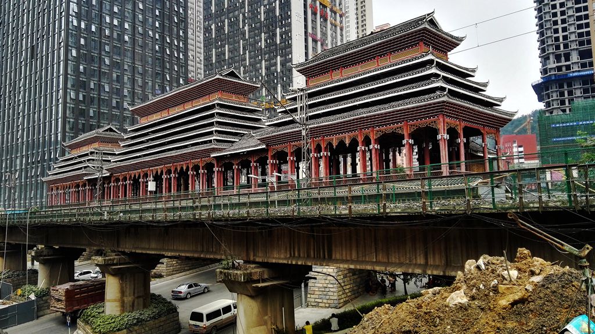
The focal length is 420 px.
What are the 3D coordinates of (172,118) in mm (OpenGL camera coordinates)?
(-17465, 6727, -58656)

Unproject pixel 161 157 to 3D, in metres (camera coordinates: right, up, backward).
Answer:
(-17.58, 1.28, -54.50)

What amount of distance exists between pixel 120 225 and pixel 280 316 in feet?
45.5

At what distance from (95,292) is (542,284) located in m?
33.9

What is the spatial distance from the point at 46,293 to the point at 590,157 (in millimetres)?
47131

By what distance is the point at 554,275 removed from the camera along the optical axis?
9.91m

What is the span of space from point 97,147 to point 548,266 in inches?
2985

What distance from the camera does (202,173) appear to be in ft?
169

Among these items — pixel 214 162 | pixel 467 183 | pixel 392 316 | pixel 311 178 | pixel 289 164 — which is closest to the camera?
pixel 392 316

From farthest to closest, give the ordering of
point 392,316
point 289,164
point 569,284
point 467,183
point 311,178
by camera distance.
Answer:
point 289,164, point 311,178, point 467,183, point 392,316, point 569,284

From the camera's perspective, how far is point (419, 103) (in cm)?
2875

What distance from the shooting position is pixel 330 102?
37.9 m

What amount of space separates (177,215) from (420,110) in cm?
1772

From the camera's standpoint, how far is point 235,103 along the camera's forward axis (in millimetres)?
53531

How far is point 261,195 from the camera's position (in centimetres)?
2128

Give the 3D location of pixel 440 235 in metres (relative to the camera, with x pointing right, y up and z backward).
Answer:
(5.16, -2.47, -15.14)

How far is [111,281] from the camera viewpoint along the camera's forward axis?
30188 millimetres

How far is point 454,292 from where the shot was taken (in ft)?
35.9

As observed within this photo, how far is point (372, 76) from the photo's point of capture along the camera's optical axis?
35.4 m

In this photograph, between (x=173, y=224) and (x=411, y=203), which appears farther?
(x=173, y=224)

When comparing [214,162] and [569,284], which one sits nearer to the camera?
[569,284]

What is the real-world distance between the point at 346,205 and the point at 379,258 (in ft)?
8.09
